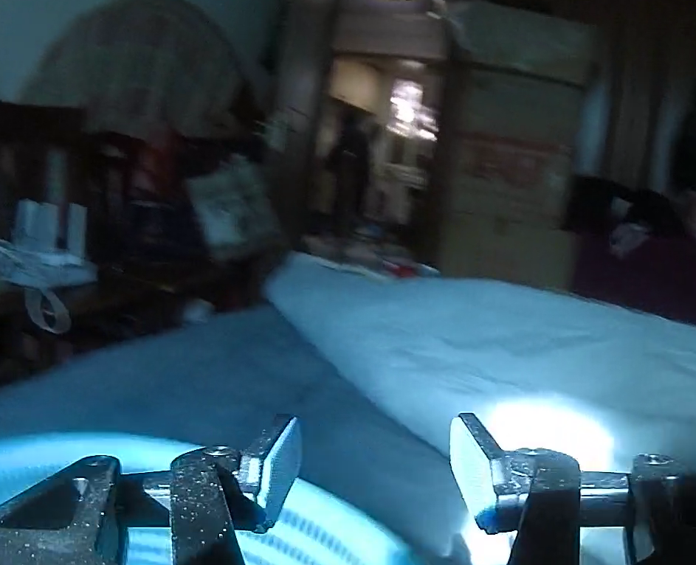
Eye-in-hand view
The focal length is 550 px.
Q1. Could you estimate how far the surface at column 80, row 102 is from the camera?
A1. Roughly 1.72 metres.

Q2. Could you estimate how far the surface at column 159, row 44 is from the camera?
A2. Roughly 2.01 metres.

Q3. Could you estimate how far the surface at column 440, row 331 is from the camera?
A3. Roughly 0.92 metres.

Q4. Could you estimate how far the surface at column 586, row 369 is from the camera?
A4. Roughly 0.79 metres.

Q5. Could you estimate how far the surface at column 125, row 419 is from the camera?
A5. Roughly 0.66 metres.

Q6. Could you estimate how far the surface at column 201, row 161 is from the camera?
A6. Roughly 2.13 metres.

